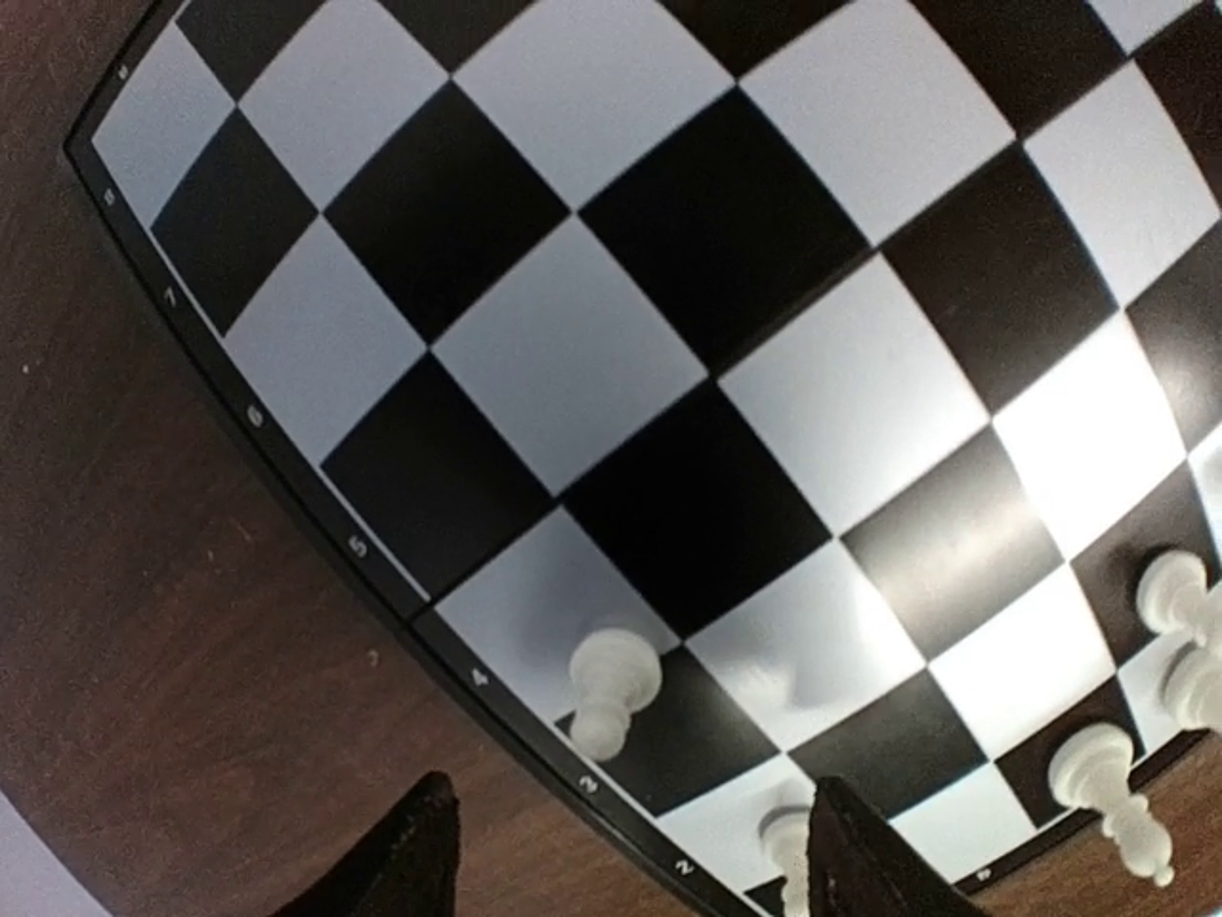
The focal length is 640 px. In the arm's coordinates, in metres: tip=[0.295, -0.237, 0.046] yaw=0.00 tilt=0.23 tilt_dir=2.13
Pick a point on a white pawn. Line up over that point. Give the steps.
White pawn: at (617, 667)
Going straight down, the gripper lands at: (649, 732)
Error right in the image ≈ -0.005 m
Error up in the image ≈ 0.016 m
Image right, in the arm's axes = (cos(yaw), sin(yaw)) = (cos(0.00), sin(0.00)) = (1.000, 0.000)
Image up, in the arm's axes = (-sin(yaw), cos(yaw)) = (0.000, 1.000)
Move = error right × image right + error up × image up = -0.005 × (1.000, 0.000) + 0.016 × (0.000, 1.000) = (-0.005, 0.016) m
Target = tip + move = (0.295, -0.237) + (-0.005, 0.016) = (0.290, -0.221) m
Distance to move = √((-0.005)² + 0.016²) = 0.017 m
Already lined up (within 0.02 m)? 0.017 < 0.02, so yes
